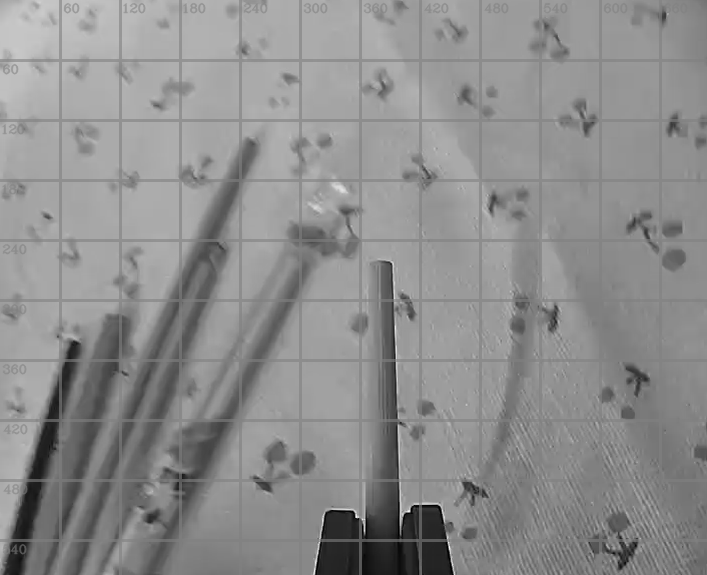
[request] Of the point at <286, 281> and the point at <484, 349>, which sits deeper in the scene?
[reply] point at <286, 281>
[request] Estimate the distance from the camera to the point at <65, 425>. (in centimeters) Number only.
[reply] 21.9
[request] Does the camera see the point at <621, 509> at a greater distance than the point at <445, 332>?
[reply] No
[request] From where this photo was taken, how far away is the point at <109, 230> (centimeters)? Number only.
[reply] 25.0
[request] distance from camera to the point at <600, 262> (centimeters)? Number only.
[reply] 17.7
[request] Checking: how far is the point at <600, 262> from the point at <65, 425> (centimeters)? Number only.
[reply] 16.5
